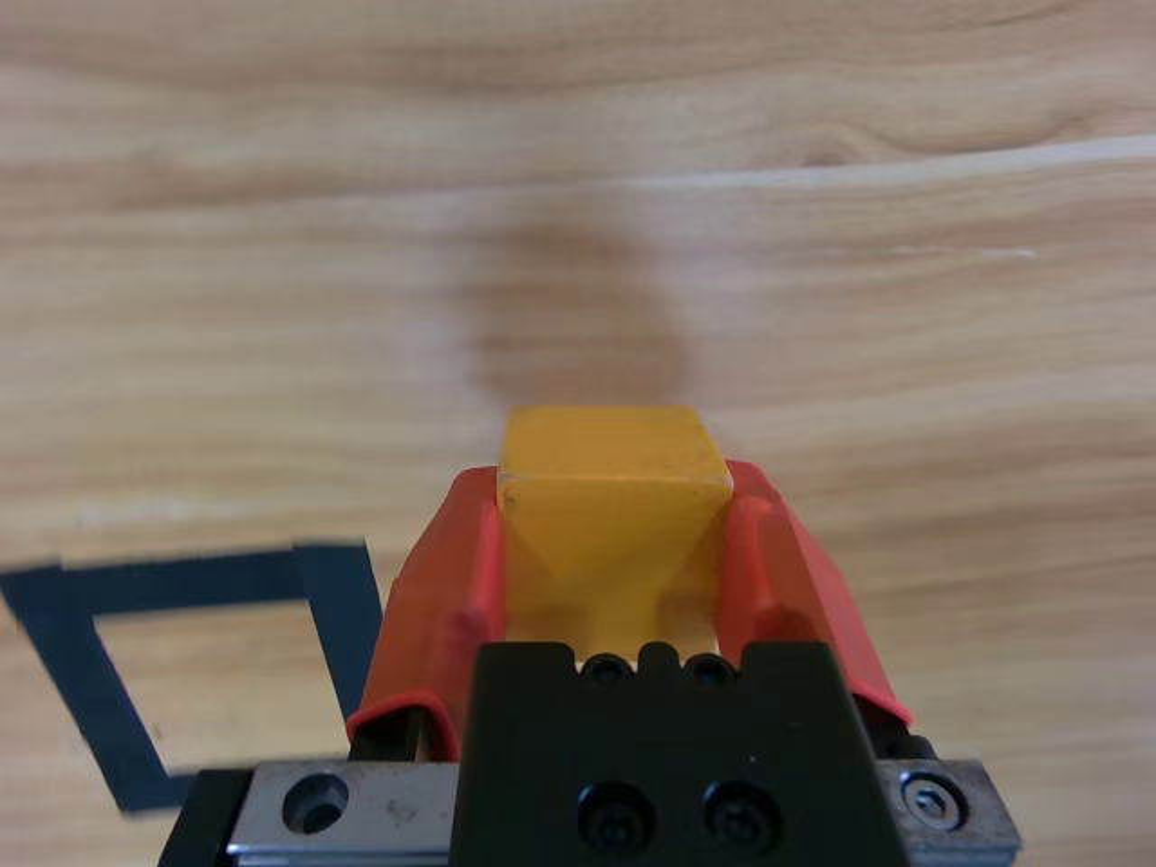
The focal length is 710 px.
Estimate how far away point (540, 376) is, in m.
0.172
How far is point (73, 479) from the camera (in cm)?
17.9
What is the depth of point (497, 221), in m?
0.155
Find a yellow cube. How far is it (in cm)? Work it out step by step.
Location: (611, 492)
Endpoints: (504, 532), (721, 532)
Apparent span = 721 - 504 = 217 px
Actual span ≈ 3.9 cm
Depth = focal length · actual span / apparent span = 710 · 3.9 / 217 = 12.8 cm
